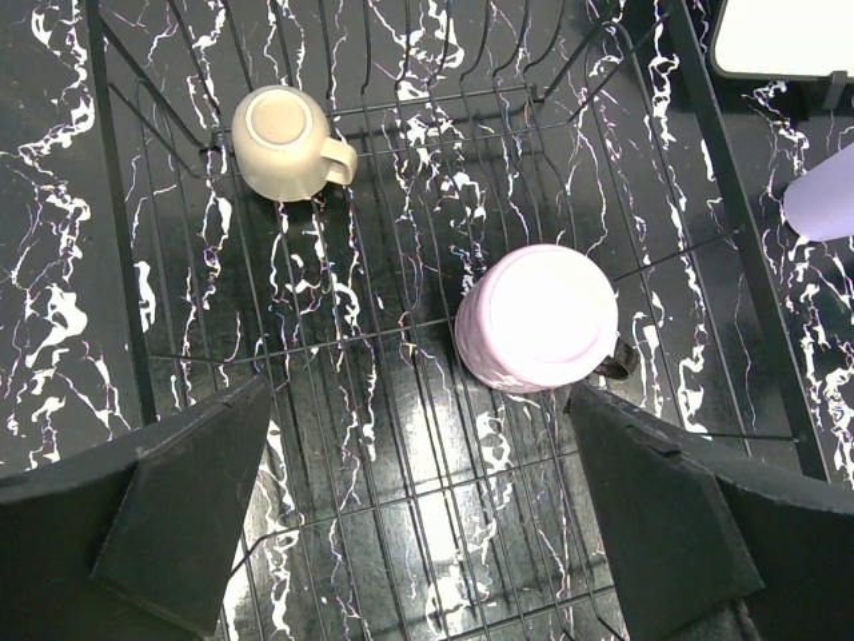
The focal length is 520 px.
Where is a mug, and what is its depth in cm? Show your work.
Pixel: (288, 156)
Opposite edges: (270, 86), (310, 196)
Span in pixels = sqrt((310 - 270)**2 + (196 - 86)**2) = 117 px
Real span ~ 7.4 cm
Depth = focal length * real span / span in pixels = 520 * 7.4 / 117 = 32.9 cm
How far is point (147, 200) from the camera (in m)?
0.38
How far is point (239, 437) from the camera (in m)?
0.12
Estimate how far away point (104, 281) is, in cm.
36.7
